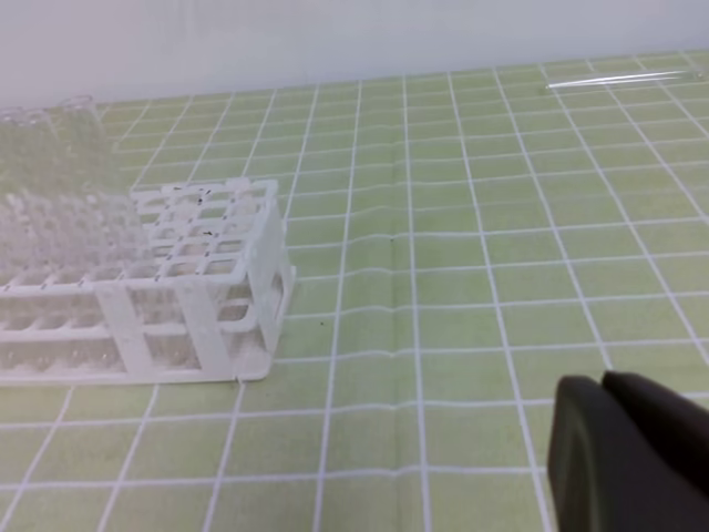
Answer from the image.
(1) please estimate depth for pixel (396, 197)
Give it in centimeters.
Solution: 50 centimeters.
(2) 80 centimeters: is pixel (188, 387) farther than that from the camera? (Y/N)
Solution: N.
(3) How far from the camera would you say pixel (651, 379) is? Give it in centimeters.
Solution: 32 centimeters.
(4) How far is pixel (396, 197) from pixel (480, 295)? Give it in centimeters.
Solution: 13 centimeters.
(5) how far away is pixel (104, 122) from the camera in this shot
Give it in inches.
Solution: 28 inches.
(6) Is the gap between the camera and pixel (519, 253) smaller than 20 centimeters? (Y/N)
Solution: N.
